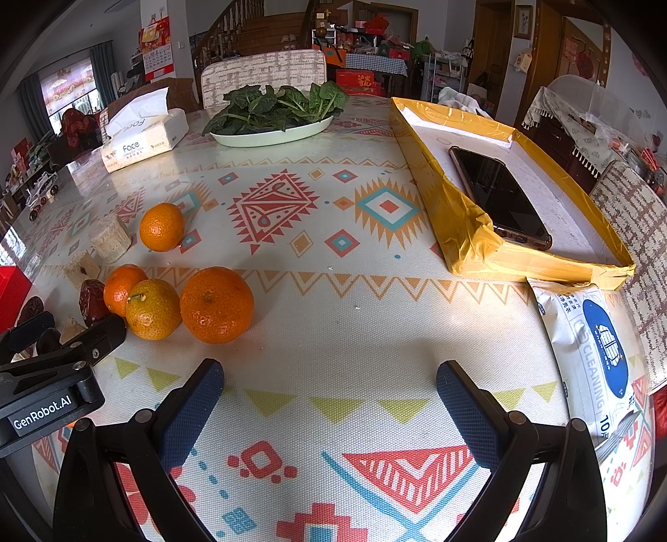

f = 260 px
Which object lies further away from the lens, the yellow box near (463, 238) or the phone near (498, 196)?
The phone
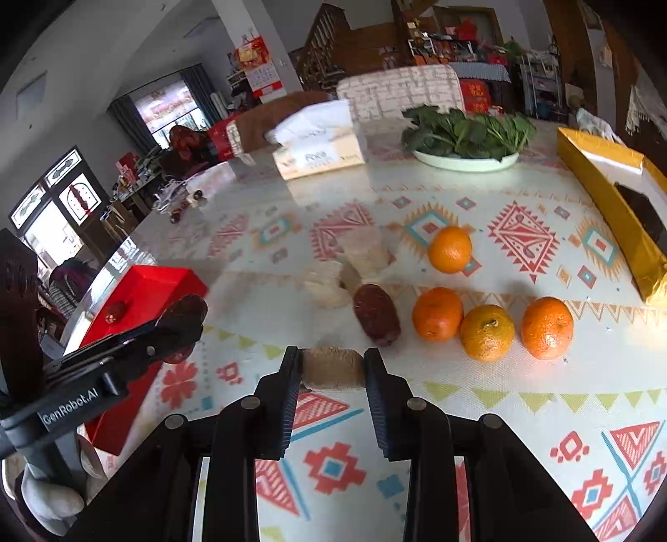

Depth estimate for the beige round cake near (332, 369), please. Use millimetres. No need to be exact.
Approx. 110 millimeters
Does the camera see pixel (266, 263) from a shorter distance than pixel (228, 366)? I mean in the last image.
Nope
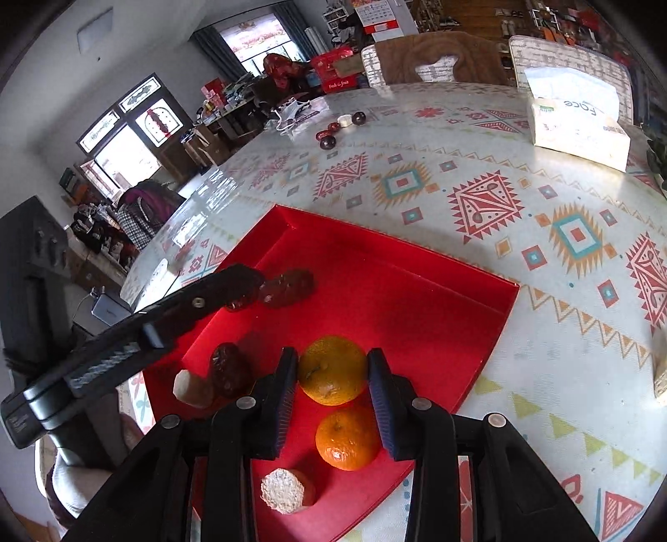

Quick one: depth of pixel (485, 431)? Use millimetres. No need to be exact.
Approx. 61 millimeters
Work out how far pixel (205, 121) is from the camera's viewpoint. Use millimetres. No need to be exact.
Approx. 3408 millimeters
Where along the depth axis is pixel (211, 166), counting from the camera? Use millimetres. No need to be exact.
Approx. 3856 millimeters
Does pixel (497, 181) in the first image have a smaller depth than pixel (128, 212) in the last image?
Yep
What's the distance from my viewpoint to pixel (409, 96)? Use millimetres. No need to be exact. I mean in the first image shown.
Approx. 2765 millimeters
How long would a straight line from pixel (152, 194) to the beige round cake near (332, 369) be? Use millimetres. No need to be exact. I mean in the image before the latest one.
Approx. 4499 millimeters
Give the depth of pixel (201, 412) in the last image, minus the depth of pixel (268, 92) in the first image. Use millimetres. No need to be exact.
-73 millimeters
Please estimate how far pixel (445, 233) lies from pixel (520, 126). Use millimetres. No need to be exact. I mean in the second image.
Approx. 235 millimeters
